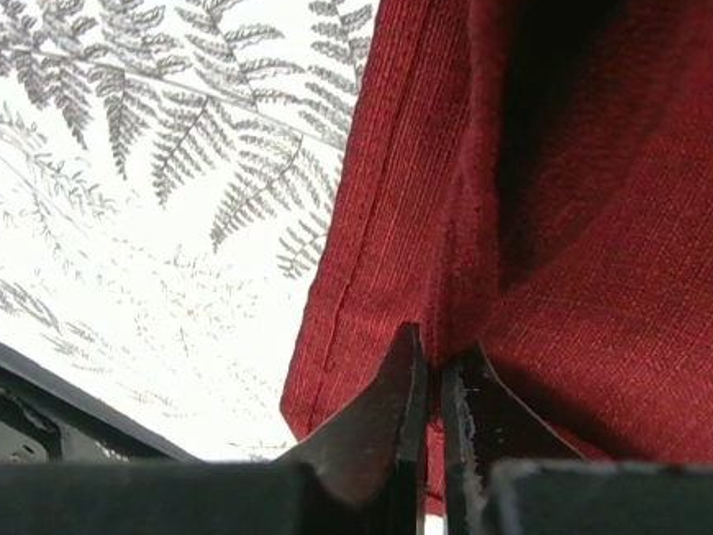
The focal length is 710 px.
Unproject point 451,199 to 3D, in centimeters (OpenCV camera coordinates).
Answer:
(1.9, -1.3, 13.9)

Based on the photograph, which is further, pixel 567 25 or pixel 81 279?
pixel 81 279

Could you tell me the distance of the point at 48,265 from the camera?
0.812ft

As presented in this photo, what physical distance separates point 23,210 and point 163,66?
94mm

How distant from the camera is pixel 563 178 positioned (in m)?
0.127

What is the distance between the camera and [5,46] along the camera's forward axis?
7.26 inches

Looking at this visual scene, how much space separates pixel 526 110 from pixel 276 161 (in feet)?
0.216

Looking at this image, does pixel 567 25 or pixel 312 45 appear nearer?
pixel 567 25

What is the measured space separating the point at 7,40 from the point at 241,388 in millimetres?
124

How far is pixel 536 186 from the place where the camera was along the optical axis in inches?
5.12

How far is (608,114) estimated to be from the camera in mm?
116

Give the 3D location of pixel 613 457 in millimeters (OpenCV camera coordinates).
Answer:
(65, 48, 172)

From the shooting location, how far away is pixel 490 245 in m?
0.136

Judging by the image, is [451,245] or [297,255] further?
[297,255]

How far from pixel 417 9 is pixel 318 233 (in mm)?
68

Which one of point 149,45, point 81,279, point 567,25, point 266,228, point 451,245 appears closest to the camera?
point 567,25

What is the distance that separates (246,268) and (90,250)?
0.060 metres

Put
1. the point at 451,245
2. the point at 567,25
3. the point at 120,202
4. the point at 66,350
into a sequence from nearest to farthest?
the point at 567,25
the point at 451,245
the point at 120,202
the point at 66,350

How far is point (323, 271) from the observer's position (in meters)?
0.179

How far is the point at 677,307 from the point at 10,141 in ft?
0.599

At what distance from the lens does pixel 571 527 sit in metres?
0.031

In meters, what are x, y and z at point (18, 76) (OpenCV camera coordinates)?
(-0.085, -0.049, 0.190)

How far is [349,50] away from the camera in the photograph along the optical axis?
13.9cm
